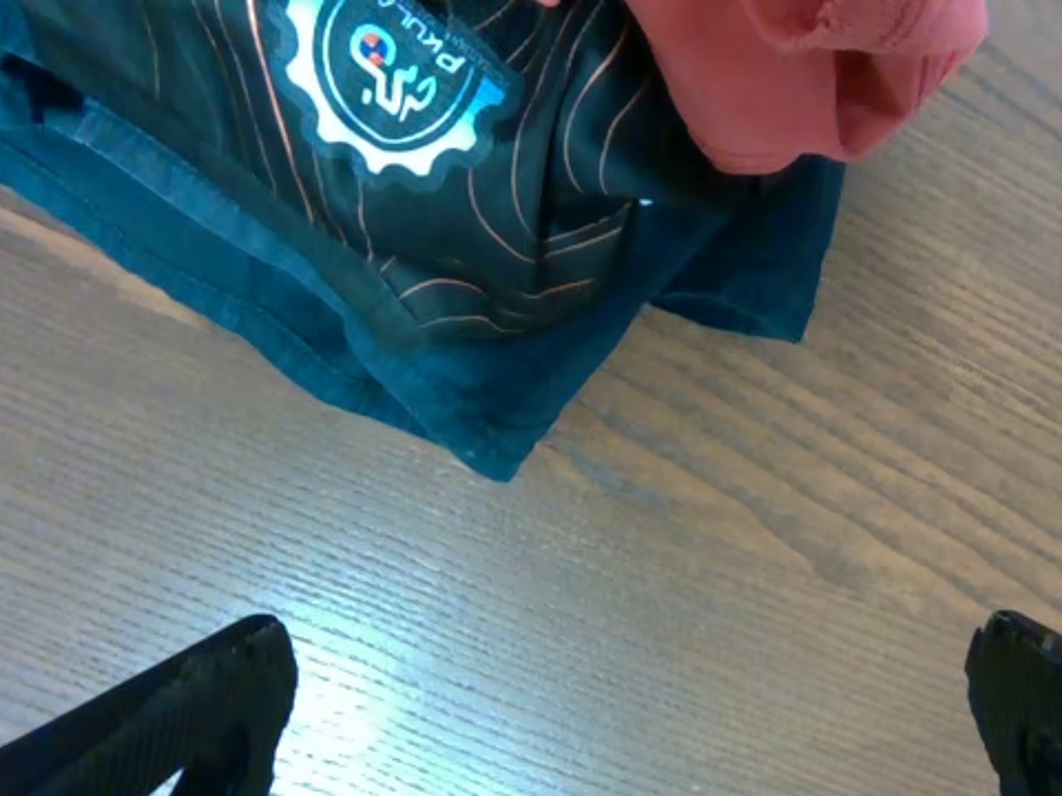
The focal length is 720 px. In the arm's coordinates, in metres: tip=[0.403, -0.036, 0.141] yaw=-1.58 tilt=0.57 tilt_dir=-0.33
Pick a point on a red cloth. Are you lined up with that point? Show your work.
Red cloth: at (799, 76)
Where the gripper would land: (544, 532)
Gap right in the picture: about 0.045 m
Gap up in the picture: about 0.108 m
Picture right, in the arm's axes = (cos(yaw), sin(yaw)) = (cos(-1.58), sin(-1.58)) = (-0.009, -1.000)
Picture up, in the arm's axes = (-sin(yaw), cos(yaw)) = (1.000, -0.009)
Move = gap right * picture right + gap up * picture up = 0.045 * (-0.009, -1.000) + 0.108 * (1.000, -0.009) = (0.108, -0.046) m
New position = tip + move = (0.403, -0.036) + (0.108, -0.046) = (0.511, -0.082) m
Distance to move = sqrt(0.108^2 + (-0.046)^2) = 0.117 m
Lined up (within 0.02 m)? 0.117 >= 0.02, so no
